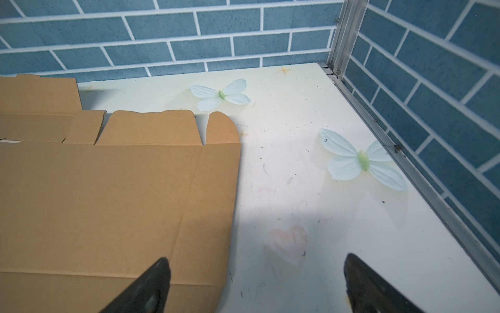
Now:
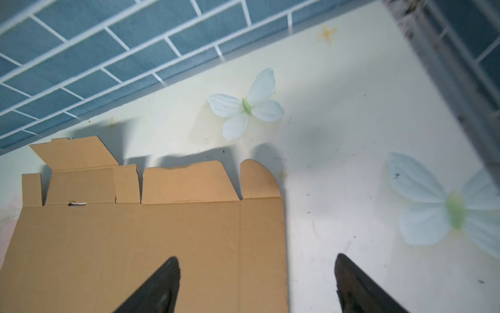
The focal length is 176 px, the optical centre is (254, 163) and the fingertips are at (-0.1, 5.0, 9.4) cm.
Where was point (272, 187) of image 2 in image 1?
[234, 136]
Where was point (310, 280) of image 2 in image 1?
[256, 204]
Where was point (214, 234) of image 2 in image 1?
[169, 168]
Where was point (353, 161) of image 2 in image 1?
[297, 130]
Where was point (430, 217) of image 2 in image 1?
[348, 164]
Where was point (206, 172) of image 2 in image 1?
[177, 119]
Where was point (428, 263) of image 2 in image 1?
[348, 191]
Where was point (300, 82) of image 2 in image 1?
[264, 88]
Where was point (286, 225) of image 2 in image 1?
[240, 166]
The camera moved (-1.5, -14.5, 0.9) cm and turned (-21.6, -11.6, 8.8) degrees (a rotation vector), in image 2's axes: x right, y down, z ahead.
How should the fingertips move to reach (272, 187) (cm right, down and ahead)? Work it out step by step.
Match in image 1: (234, 136)
Lens distortion: small
With the camera's turn undone = (234, 136) rotated by (21.6, 11.6, -8.8) degrees = (260, 62)
Disparity in y = 62 - 187 = -125 px
Pixels from centre = 62 - 163 = -101 px
Depth = (focal length · move down - pixels from centre · move ahead) / disparity = (176 · (-14.5) - (-101) · 0.9) / (-125) = (-2552 - (-90.9)) / (-125) = -2461.1 / (-125) = 19.7 cm
Right of the camera ≈ 2.0 cm
Down from the camera ≈ 2.5 cm
Offset = (right, down, depth) - fingertips = (2.0, 2.5, 19.7) - (-0.1, 5.0, 9.4) = (2.1, -2.5, 10.3) cm
Between the fingers? no
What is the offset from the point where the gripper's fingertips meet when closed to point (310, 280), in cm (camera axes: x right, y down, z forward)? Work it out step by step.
Match in image 1: (256, 204)
Lens distortion: small
With the camera's turn undone = (256, 204) rotated by (21.6, 11.6, -8.8) degrees = (293, 133)
Disparity in y = 133 - 280 = -147 px
Pixels from centre = 133 - 163 = -30 px
Depth = (focal length · move down - pixels from centre · move ahead) / disparity = (176 · (-14.5) - (-30) · 0.9) / (-147) = (-2552 - (-27)) / (-147) = -2525 / (-147) = 17.2 cm
Right of the camera ≈ 5.4 cm
Down from the camera ≈ 10.7 cm
Offset = (right, down, depth) - fingertips = (5.4, 10.7, 17.2) - (-0.1, 5.0, 9.4) = (5.5, 5.7, 7.8) cm
Between the fingers? no
